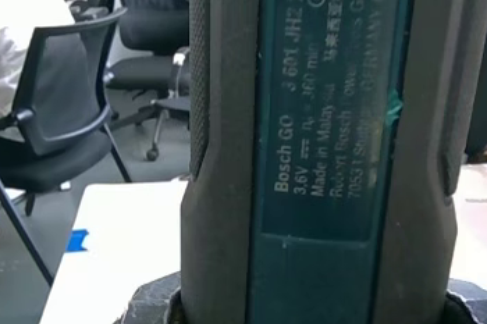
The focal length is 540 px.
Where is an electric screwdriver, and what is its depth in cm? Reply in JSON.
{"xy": [341, 6], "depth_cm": 5.6}
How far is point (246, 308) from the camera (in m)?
0.067
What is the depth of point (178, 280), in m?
0.084
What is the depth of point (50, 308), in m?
0.434
